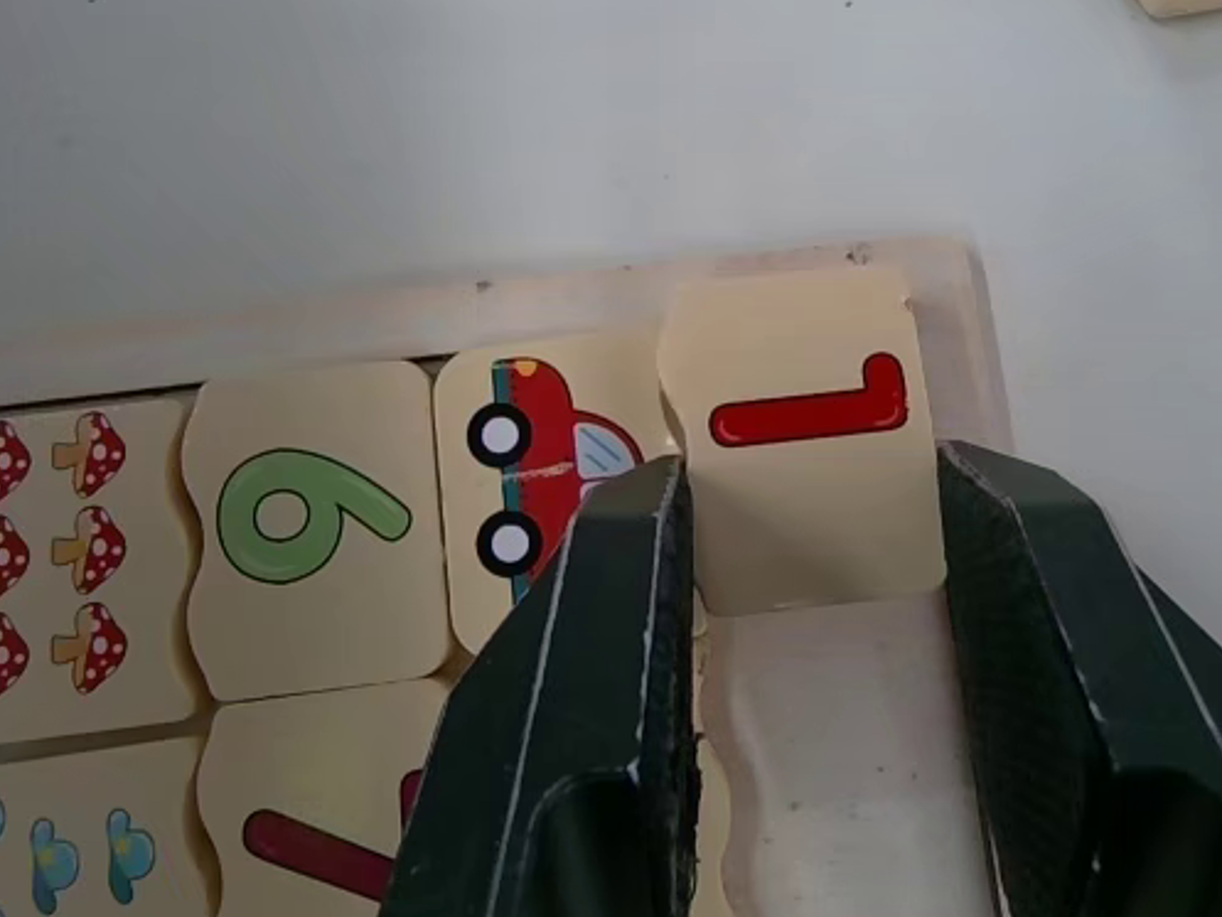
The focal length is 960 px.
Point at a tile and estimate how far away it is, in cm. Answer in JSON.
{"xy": [318, 593], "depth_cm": 10.5}
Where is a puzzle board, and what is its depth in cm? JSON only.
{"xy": [805, 869], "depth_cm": 10.4}
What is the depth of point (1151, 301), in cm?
11.4
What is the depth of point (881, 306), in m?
0.10
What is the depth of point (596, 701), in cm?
6.4
